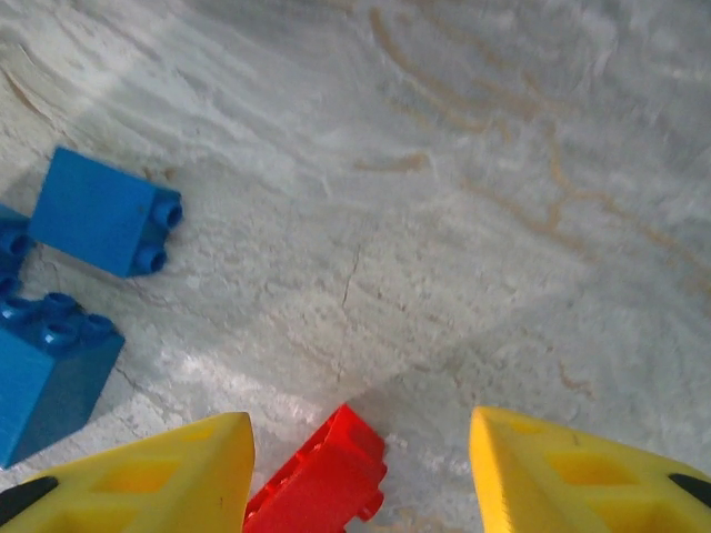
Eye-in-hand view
[INFO] range to the red lego at (322,478): 0.119 meters
[INFO] the surface at (180,465) camera depth: 0.069 meters
[INFO] measured depth of the surface at (510,70): 0.134 meters
[INFO] the surface at (407,263) depth (from camera): 0.141 meters
[INFO] the surface at (84,204) range from camera: 0.138 meters
[INFO] the surface at (394,184) z-depth: 0.140 meters
[INFO] the surface at (488,255) depth value: 0.137 meters
[INFO] measured distance the red lego at (322,478) to the surface at (658,132): 0.141 meters
